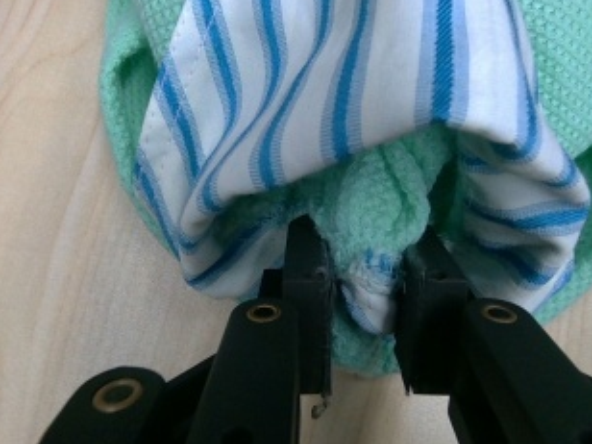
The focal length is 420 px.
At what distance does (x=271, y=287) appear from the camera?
8.5 cm

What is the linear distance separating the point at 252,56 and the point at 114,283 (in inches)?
2.95

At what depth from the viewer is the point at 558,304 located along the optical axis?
0.359 ft

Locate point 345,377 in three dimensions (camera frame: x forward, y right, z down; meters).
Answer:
(0.107, 0.013, 0.040)

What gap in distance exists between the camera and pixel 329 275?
0.264ft

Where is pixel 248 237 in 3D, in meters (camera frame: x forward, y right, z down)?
(0.093, -0.010, 0.003)

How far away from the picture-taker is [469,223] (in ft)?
0.285

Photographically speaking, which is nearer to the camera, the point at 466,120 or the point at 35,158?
the point at 466,120

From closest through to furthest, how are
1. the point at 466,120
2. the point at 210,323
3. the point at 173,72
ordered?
the point at 466,120 < the point at 173,72 < the point at 210,323

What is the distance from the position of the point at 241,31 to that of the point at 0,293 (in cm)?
9.9

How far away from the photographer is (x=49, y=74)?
0.126 m

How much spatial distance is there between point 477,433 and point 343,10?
7.2cm

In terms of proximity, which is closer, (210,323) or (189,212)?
(189,212)

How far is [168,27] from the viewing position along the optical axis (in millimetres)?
85

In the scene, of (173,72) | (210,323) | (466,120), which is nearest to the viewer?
(466,120)

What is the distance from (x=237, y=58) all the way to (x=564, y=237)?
0.068 m

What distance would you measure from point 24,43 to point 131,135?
0.155ft

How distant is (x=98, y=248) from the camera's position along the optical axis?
120 millimetres

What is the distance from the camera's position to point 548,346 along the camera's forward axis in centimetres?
6.0

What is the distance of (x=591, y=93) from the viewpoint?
0.236 feet

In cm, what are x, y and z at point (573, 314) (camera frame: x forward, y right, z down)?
(11.2, 7.8, 2.6)

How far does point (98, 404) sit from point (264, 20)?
6.8 centimetres
